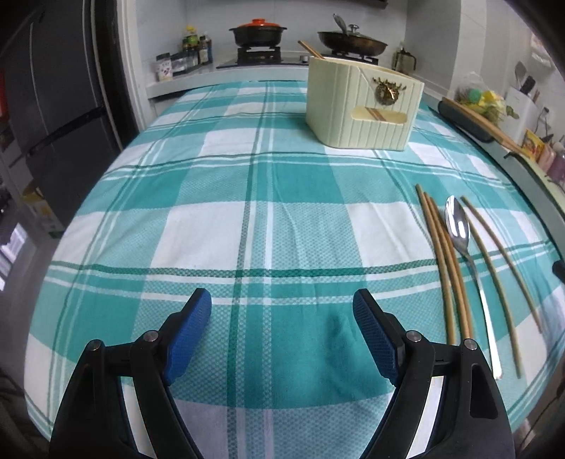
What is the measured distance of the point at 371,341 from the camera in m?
0.087

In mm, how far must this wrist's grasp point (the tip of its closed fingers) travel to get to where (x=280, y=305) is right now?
18

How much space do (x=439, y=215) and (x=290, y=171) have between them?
181 mm

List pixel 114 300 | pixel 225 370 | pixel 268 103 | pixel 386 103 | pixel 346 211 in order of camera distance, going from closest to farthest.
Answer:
pixel 225 370, pixel 114 300, pixel 346 211, pixel 386 103, pixel 268 103

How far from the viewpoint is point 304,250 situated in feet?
0.564

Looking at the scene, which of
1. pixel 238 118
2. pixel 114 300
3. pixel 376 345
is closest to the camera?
pixel 376 345

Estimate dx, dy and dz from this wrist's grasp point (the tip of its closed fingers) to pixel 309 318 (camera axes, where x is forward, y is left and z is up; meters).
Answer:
(0.005, -0.019, -0.021)

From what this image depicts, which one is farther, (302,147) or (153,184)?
(302,147)

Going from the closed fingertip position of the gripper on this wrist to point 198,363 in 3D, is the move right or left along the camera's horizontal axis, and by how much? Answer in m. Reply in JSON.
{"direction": "left", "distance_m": 0.052}

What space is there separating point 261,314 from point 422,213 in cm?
19.9

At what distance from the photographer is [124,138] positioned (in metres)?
0.603

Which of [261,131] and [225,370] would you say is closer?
[225,370]

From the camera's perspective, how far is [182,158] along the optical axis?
0.266 m

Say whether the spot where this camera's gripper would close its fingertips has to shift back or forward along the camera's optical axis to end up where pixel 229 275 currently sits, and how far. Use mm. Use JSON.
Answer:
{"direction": "forward", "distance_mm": 26}

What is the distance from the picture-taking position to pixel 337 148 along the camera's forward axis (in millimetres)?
286

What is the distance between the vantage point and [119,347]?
0.062 m

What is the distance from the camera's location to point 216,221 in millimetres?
191

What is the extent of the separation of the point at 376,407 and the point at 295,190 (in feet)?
0.668

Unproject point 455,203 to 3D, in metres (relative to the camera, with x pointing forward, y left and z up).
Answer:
(0.181, -0.191, 0.033)

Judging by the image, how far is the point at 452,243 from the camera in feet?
0.574

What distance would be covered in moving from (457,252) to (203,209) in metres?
0.262

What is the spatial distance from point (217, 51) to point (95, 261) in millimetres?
1254

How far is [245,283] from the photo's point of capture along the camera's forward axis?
152 mm

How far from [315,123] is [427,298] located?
278 millimetres

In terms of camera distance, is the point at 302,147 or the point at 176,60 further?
the point at 176,60

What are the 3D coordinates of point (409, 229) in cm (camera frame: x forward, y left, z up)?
(18.7, -12.5, 0.4)

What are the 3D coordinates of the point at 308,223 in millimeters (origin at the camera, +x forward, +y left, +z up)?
(191, -24, 9)
